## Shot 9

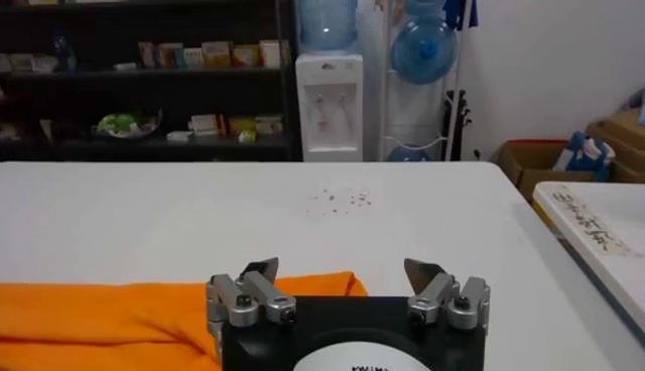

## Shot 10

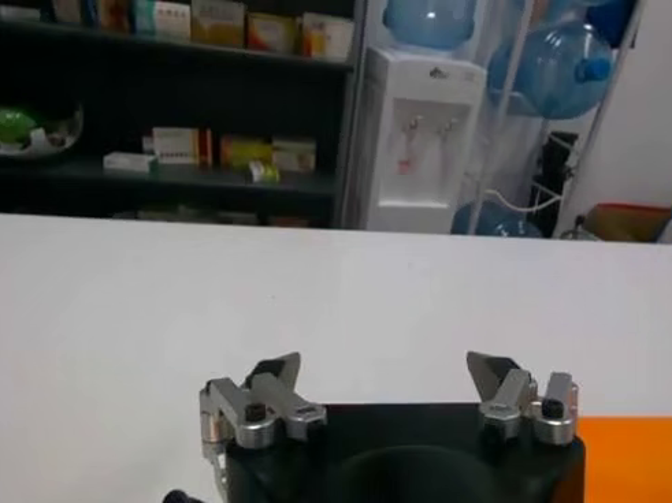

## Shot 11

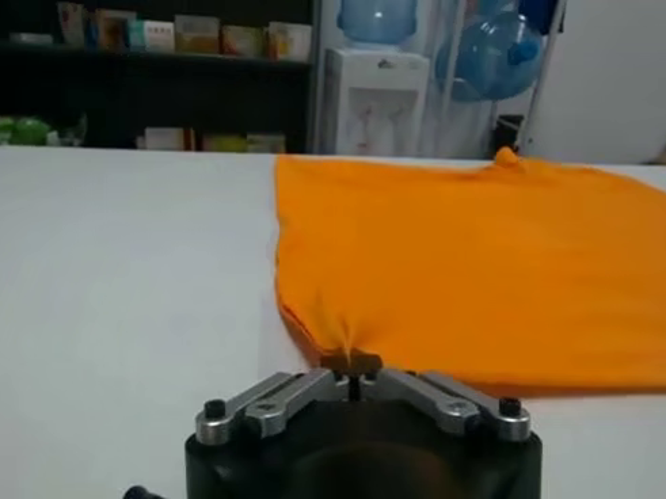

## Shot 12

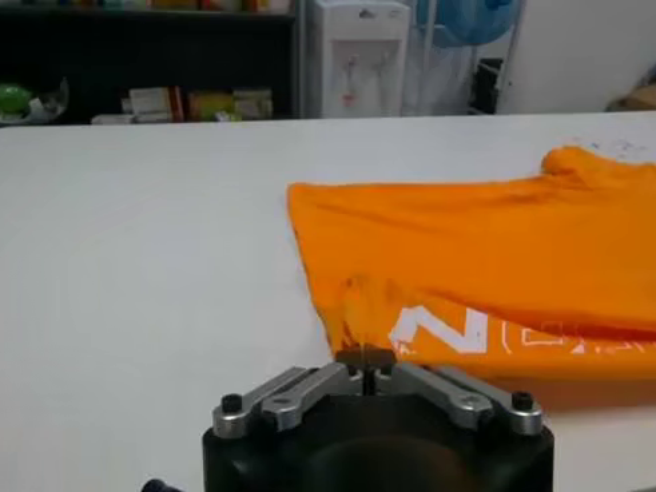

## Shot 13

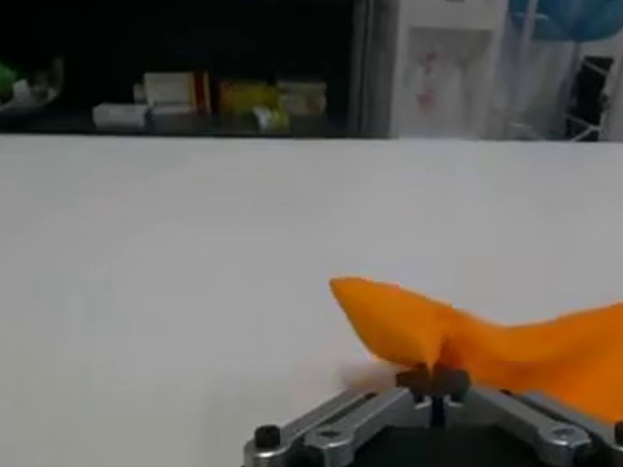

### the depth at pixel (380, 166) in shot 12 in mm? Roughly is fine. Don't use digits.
Five hundred forty-eight millimetres

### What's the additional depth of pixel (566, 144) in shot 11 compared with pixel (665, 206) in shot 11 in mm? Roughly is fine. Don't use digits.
One thousand five hundred forty-four millimetres

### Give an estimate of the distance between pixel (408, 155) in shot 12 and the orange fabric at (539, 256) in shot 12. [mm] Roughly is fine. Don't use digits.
Two hundred forty-seven millimetres

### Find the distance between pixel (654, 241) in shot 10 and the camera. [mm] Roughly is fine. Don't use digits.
One thousand nine hundred sixty-six millimetres

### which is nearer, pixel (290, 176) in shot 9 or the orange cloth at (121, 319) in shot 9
The orange cloth at (121, 319) in shot 9

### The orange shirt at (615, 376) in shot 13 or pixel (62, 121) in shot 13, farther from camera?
Pixel (62, 121) in shot 13

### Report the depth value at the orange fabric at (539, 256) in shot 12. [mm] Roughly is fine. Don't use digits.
Three hundred eighty-five millimetres

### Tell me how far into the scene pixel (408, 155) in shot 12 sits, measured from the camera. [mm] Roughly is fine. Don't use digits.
Five hundred seventy-nine millimetres

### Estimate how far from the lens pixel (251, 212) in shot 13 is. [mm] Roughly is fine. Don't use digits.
Four hundred seventy-seven millimetres

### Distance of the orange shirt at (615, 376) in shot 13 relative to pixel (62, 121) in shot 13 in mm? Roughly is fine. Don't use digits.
One thousand five hundred ninety-five millimetres

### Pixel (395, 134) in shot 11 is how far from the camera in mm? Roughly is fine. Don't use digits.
One thousand five hundred forty-nine millimetres

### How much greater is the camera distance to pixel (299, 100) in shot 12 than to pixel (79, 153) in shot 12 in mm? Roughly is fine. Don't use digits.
One thousand two hundred eighteen millimetres

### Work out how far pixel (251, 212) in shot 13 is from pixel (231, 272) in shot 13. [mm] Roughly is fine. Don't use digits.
Eighty-seven millimetres

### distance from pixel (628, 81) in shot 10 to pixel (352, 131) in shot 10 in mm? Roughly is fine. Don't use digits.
One thousand one hundred forty-eight millimetres

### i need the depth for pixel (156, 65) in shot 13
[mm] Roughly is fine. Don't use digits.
One thousand seven hundred twenty-three millimetres

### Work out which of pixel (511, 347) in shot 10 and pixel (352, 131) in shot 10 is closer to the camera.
Pixel (511, 347) in shot 10

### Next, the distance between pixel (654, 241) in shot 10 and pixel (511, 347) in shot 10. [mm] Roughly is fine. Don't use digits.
Two thousand one hundred eighteen millimetres

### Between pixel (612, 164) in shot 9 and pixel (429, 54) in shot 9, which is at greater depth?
Pixel (612, 164) in shot 9

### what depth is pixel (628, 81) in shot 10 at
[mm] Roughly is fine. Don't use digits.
One thousand six hundred eighty-seven millimetres

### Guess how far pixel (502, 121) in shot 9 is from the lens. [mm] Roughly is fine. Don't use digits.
One thousand eight hundred eighty-three millimetres

